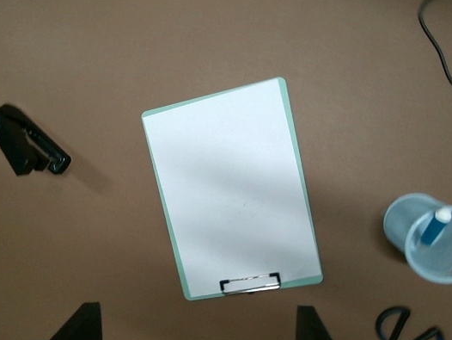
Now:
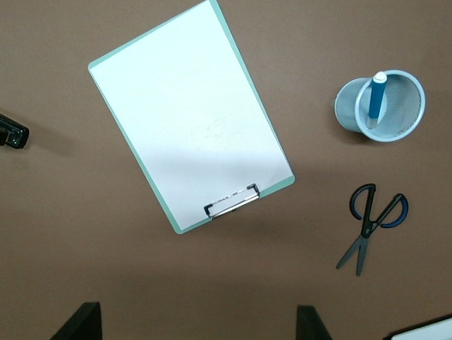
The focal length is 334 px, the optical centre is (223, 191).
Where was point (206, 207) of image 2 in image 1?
[222, 282]
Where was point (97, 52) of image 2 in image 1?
[155, 102]
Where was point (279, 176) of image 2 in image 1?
[307, 271]
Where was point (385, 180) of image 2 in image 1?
[423, 309]
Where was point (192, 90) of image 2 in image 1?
[238, 162]
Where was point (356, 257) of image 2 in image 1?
out of view
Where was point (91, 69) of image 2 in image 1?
[144, 117]
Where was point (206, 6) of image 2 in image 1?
[273, 84]
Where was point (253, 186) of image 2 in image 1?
[277, 275]
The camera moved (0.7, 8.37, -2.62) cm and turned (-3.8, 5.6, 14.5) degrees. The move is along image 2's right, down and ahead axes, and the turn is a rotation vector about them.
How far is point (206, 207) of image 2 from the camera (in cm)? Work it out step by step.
In image 1: (222, 282)
Lens distortion: small
With the camera's turn undone = (222, 282) rotated by (3.8, -5.6, -14.5) degrees = (210, 260)
Disparity in y = 260 − 207 = 53 px
Pixels from centre = 260 − 191 = 69 px
Depth = (focal length × move down − pixels from centre × move ahead) / disparity = (334 × 8.37 − 69 × (-2.62)) / 53 = (2795.58 − (-180.78)) / 53 = 2976.36 / 53 = 56.2 cm
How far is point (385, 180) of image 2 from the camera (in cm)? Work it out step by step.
In image 1: (423, 309)
Lens distortion: small
With the camera's turn undone = (423, 309) rotated by (3.8, -5.6, -14.5) degrees = (397, 234)
Disparity in y = 234 − 180 = 54 px
Pixels from centre = 234 − 191 = 43 px
Depth = (focal length × move down − pixels from centre × move ahead) / disparity = (334 × 8.37 − 43 × (-2.62)) / 54 = (2795.58 − (-112.66)) / 54 = 2908.24 / 54 = 53.9 cm
